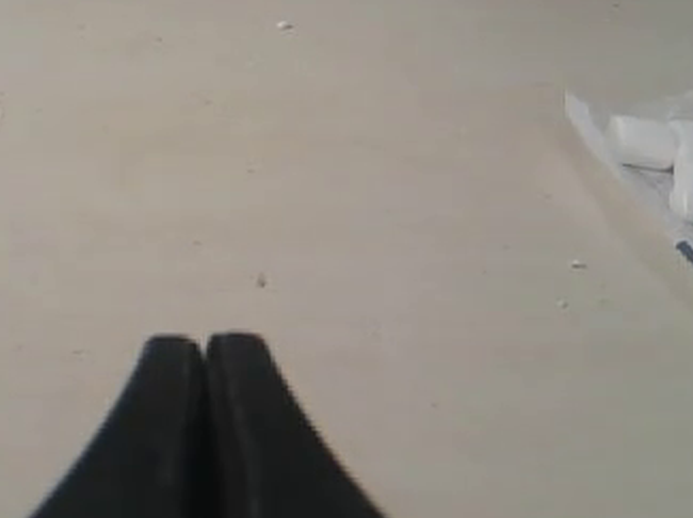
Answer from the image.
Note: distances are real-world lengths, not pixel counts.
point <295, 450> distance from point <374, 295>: 32.8 cm
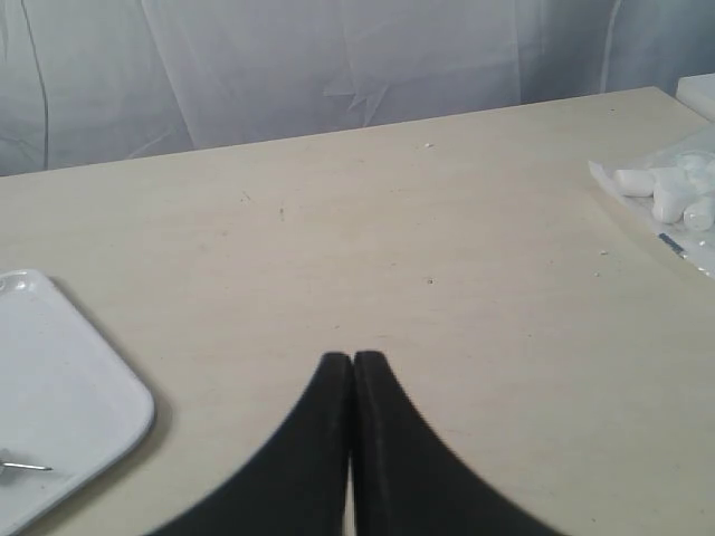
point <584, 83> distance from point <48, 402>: 71.6 cm
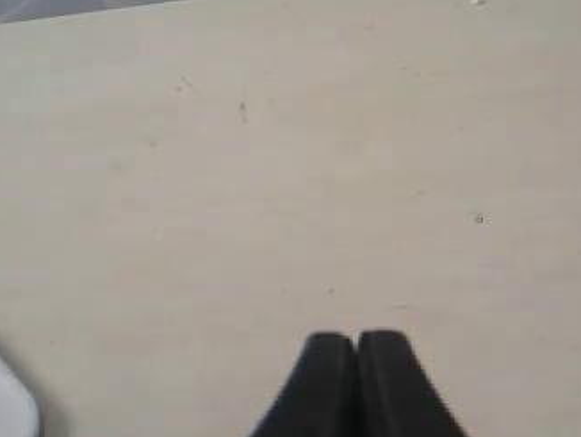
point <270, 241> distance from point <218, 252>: 2.5 cm
